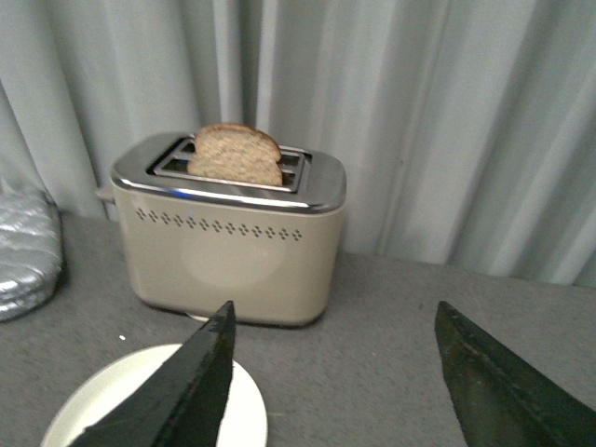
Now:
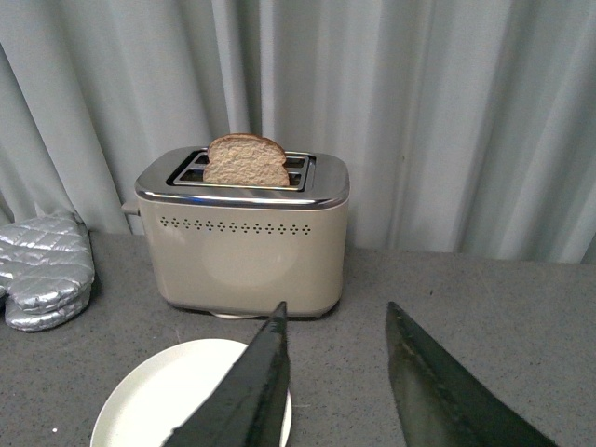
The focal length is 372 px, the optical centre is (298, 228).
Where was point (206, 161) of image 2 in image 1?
[192, 150]
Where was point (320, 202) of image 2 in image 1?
[314, 207]
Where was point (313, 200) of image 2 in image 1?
[306, 204]
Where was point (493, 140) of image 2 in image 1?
[496, 152]
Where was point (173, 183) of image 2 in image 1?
[154, 173]
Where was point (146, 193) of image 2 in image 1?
[123, 181]
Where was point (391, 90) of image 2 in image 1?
[397, 90]
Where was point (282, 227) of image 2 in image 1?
[271, 231]
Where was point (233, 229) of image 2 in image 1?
[217, 229]
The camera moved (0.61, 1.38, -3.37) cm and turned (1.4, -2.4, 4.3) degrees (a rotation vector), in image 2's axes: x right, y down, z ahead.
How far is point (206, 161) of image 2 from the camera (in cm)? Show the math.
Same point in image 1: (192, 150)
Lens distortion: small
With the camera's turn undone = (192, 150) rotated by (-1.4, 2.4, -4.3) degrees = (204, 168)
Parallax in y = 168 - 161 = 7 px, too small to triangulate
Depth by eye ~ 49.6 cm
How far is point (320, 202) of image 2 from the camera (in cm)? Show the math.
Same point in image 1: (314, 207)
Lens distortion: small
With the camera's turn undone = (314, 207) rotated by (-1.4, 2.4, -4.3) degrees = (328, 214)
Parallax in y = 214 - 202 = 12 px
Pixels from centre = 214 - 228 = -14 px
Depth = (focal length * move down - pixels from centre * move ahead) / parallax = (372 * 1.38 - (-14) * (-3.37)) / 12 = (513.36 - 47.18) / 12 = 466.18 / 12 = 38.8 cm
